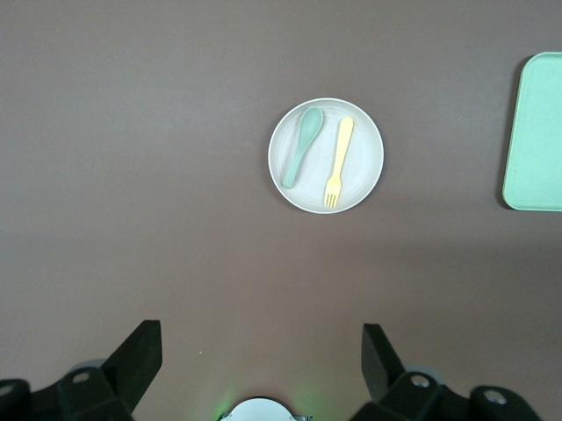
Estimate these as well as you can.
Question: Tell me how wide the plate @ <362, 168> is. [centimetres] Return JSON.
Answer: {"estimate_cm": 20.2}

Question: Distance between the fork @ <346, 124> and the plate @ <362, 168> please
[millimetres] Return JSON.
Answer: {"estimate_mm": 83}

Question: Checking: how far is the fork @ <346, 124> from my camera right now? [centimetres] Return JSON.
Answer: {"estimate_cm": 59.2}

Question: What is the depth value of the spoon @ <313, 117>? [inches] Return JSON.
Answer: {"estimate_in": 23.1}

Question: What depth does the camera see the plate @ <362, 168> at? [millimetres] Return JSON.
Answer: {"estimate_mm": 611}

